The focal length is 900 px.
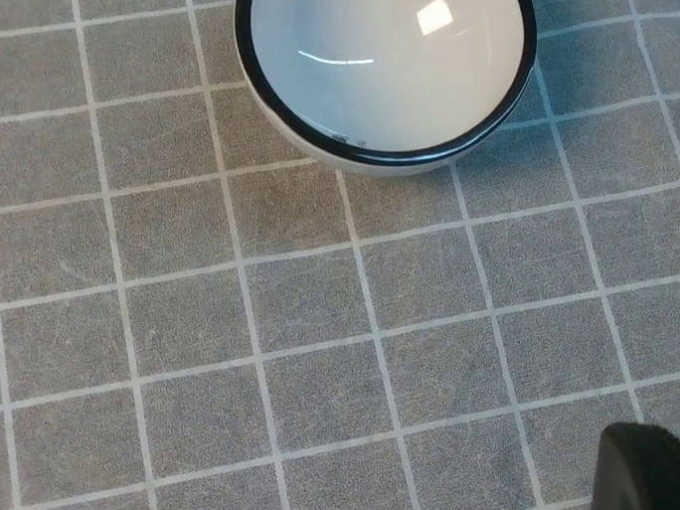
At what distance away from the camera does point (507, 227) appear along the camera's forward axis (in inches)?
14.87

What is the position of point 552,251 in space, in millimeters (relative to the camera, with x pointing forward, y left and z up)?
(376, -88, 2)

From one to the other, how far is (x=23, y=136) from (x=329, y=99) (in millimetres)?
128

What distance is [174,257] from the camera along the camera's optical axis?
360mm

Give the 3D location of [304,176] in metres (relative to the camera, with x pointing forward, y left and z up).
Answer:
(0.375, 0.015, 0.033)

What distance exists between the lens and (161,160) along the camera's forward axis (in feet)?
1.216

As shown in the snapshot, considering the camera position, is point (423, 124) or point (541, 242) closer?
point (423, 124)

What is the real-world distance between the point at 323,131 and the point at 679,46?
0.590 feet

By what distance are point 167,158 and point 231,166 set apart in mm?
26

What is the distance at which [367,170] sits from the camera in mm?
330

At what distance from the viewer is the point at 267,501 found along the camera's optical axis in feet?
1.107

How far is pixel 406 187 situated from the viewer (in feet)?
1.239

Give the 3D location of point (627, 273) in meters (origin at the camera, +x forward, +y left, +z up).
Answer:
(0.376, -0.120, -0.008)

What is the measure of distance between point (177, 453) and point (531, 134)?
0.654 feet

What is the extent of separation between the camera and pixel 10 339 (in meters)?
0.345

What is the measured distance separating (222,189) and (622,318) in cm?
17.3

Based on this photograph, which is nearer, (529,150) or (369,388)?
(369,388)

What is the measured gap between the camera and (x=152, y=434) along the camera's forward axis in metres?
0.340

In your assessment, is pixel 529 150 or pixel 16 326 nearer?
pixel 16 326

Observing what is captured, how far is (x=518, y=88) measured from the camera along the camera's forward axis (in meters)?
0.340

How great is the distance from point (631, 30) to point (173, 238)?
0.223 metres
